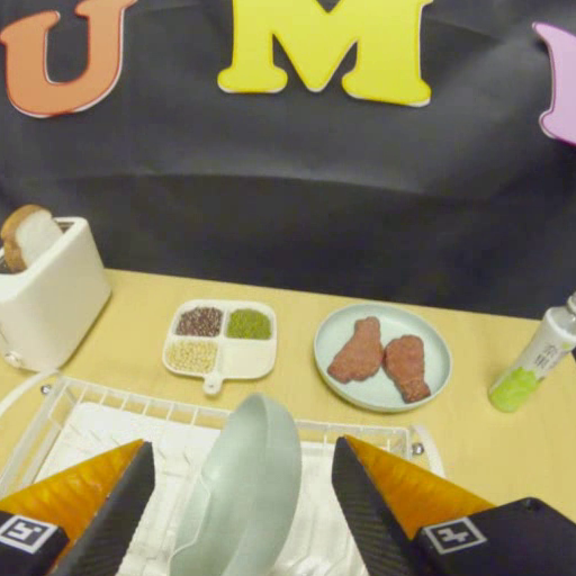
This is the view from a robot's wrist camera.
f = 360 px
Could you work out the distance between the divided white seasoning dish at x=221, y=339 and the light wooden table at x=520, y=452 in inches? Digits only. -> 18.8
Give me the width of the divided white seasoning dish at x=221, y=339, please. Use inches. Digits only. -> 6.3
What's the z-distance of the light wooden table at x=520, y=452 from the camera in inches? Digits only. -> 13.6
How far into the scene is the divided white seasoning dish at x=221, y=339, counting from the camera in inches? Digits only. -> 20.4
